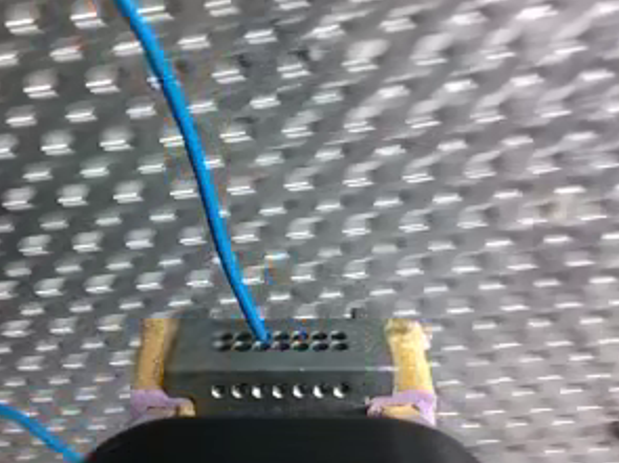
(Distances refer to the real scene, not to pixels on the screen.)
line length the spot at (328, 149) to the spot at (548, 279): 9.8 cm
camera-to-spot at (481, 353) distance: 26.0 cm
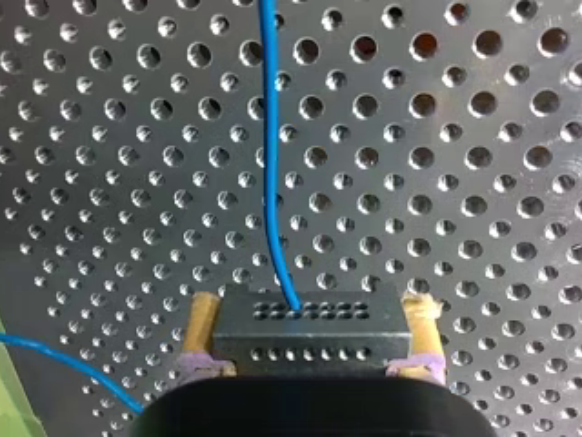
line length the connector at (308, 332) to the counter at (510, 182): 12.6 cm
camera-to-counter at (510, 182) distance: 20.2 cm
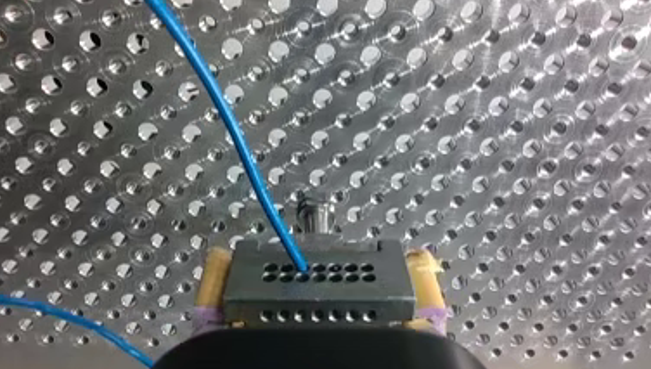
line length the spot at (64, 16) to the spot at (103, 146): 5.8 cm
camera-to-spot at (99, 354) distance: 29.9 cm
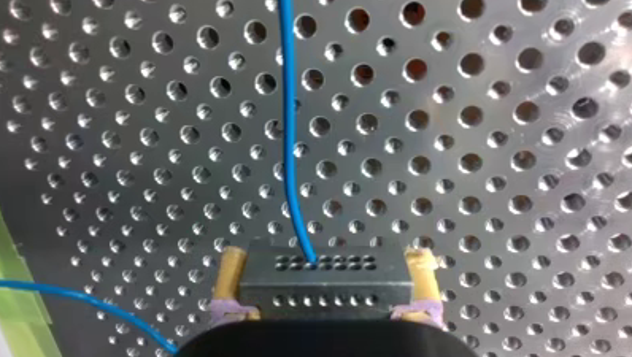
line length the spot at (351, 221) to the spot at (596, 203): 10.1 cm
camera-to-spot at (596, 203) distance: 19.2 cm
